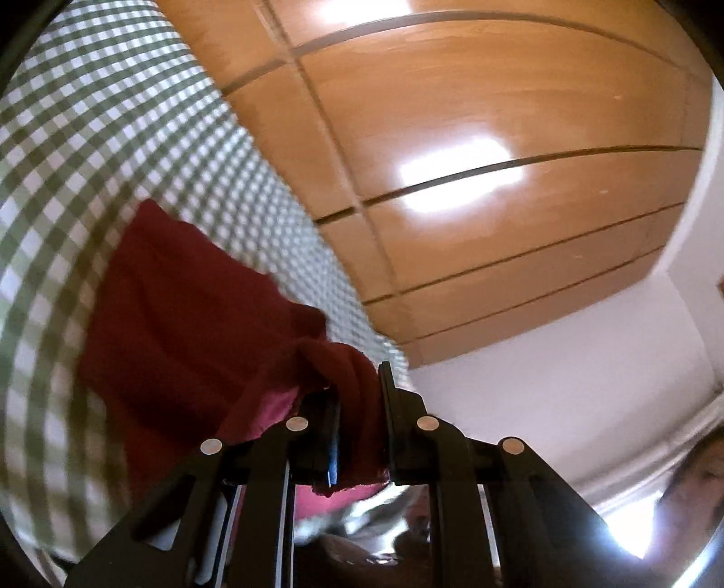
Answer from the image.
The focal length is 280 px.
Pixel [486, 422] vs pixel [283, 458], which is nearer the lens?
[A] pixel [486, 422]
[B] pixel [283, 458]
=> [B]
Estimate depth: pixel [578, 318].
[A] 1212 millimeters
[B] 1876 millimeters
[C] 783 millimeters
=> [A]
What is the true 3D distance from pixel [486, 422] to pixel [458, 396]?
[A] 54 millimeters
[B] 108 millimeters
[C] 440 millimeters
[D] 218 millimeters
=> [D]
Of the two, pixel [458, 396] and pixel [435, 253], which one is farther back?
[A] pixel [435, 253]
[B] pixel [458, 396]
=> [B]
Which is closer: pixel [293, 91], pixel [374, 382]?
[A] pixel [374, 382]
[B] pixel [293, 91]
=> [A]
